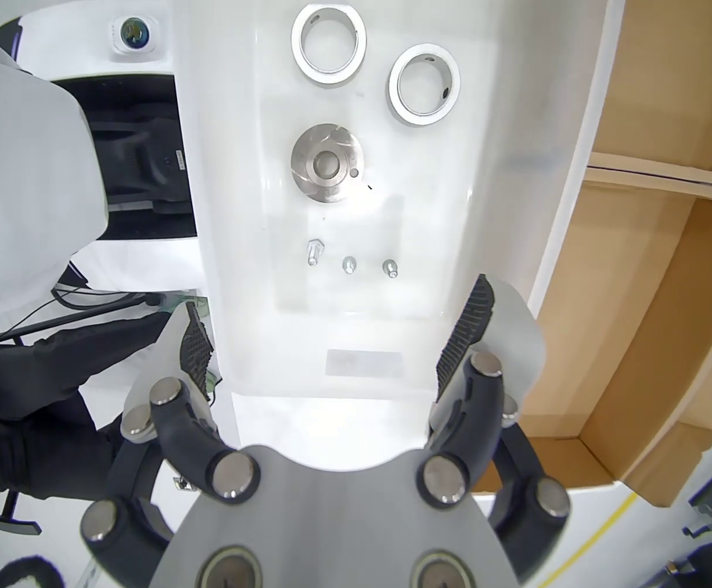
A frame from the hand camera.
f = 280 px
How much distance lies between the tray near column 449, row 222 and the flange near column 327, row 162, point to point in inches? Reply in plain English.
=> Between the tray near column 449, row 222 and the flange near column 327, row 162, the distance is 4.5 inches.
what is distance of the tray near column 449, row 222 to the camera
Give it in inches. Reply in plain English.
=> The depth of the tray near column 449, row 222 is 9.4 inches.
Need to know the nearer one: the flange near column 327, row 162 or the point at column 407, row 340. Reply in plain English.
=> Between the flange near column 327, row 162 and the point at column 407, row 340, the one closer to the camera is the flange near column 327, row 162.
